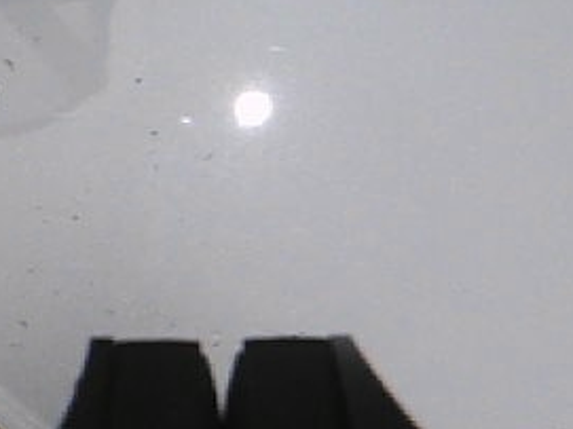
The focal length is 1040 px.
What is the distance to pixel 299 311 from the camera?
0.377 metres

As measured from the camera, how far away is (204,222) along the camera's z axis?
1.268 ft

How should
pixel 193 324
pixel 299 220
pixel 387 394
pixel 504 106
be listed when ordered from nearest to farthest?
pixel 387 394, pixel 193 324, pixel 299 220, pixel 504 106

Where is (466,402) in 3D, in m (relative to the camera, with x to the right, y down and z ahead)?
(0.061, 0.064, 0.372)

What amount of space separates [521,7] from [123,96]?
180mm

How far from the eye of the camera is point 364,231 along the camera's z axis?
39.6cm

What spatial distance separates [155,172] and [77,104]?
1.68 inches

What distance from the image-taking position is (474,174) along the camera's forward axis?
416 millimetres

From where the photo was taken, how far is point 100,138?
0.395 metres

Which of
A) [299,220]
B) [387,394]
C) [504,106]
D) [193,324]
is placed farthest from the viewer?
[504,106]

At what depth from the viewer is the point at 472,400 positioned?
373mm

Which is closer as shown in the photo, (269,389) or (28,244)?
(269,389)

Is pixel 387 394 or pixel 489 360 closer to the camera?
pixel 387 394

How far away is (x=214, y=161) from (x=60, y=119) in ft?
0.204

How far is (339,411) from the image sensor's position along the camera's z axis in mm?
104

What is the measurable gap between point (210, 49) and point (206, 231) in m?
0.083

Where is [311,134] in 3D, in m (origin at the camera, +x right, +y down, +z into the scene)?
(0.010, -0.032, 0.412)

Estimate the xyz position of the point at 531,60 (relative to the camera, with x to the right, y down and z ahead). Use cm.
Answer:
(10.3, -6.5, 44.6)

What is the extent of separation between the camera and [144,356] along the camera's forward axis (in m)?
0.113

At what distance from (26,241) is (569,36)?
246 millimetres

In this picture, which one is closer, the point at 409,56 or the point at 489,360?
the point at 489,360

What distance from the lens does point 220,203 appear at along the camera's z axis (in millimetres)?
391

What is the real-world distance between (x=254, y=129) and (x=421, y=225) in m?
0.074
